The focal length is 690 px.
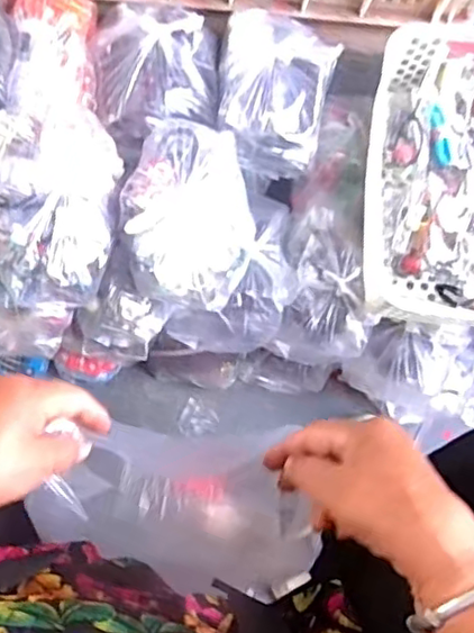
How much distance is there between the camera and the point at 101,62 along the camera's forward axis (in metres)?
0.73

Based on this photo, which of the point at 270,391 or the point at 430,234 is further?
the point at 270,391

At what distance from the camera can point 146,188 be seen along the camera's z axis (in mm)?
654

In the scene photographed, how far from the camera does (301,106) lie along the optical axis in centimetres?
74.2

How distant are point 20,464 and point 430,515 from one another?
21.1 cm

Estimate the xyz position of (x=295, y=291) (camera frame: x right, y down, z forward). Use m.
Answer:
(0.059, -0.024, 0.737)

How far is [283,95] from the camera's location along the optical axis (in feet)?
2.43

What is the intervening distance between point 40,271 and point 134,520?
23.7 centimetres

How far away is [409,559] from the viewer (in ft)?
1.13

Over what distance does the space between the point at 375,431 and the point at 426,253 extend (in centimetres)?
41.4

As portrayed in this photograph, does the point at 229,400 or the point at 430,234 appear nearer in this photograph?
the point at 430,234

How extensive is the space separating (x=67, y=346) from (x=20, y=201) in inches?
8.45

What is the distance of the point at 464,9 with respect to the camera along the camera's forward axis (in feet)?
2.72

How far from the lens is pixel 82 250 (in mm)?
631

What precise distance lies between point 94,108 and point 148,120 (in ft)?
0.19

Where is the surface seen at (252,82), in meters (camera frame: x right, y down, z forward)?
(0.012, -0.233, 0.721)

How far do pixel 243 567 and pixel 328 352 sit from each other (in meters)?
0.27

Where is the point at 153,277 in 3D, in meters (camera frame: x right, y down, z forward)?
(-0.081, -0.036, 0.645)

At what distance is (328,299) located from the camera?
74.9 cm

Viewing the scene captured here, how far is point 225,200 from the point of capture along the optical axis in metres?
0.68
